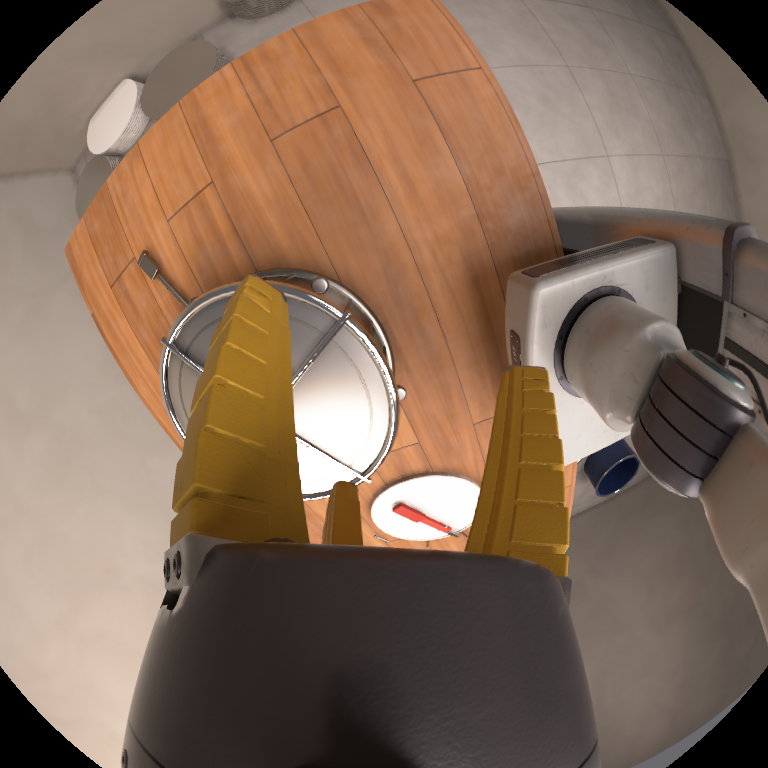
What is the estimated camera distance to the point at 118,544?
73.9 centimetres

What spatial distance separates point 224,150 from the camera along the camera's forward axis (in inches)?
12.14

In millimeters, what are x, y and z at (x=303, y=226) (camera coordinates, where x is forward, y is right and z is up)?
(387, -125, 244)

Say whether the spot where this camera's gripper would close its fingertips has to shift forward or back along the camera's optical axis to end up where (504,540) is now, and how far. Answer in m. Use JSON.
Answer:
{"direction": "back", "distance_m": 0.080}

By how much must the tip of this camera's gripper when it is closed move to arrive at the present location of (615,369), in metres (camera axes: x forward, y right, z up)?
(0.073, 0.221, 0.021)

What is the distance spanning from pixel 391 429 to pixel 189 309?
0.321m

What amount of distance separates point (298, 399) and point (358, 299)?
178 millimetres

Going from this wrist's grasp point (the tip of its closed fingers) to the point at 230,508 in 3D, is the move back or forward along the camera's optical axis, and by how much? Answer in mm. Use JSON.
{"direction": "back", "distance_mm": 96}

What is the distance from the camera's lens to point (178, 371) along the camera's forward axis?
351 mm

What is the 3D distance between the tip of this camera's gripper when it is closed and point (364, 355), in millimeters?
222

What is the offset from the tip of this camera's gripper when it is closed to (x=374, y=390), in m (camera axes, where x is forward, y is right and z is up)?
(0.241, -0.009, -0.001)

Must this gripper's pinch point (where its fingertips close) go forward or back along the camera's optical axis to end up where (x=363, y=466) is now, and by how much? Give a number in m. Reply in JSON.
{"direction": "forward", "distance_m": 0.308}

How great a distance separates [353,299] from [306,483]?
1.036 feet

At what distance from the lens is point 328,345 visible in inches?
13.53

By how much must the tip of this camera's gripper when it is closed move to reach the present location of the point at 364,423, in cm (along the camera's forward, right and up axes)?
(26.7, -2.4, -4.8)

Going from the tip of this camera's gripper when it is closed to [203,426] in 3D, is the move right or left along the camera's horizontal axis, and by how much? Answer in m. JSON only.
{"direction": "left", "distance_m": 0.031}

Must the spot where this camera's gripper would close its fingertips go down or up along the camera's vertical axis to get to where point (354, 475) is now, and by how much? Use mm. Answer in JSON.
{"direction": "down", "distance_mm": 138}

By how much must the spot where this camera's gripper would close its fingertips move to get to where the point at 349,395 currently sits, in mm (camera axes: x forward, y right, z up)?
(243, -43, -8)

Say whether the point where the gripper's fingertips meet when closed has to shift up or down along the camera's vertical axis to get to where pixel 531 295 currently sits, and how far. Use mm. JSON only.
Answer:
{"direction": "up", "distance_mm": 101}

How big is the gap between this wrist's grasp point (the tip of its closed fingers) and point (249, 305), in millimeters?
75
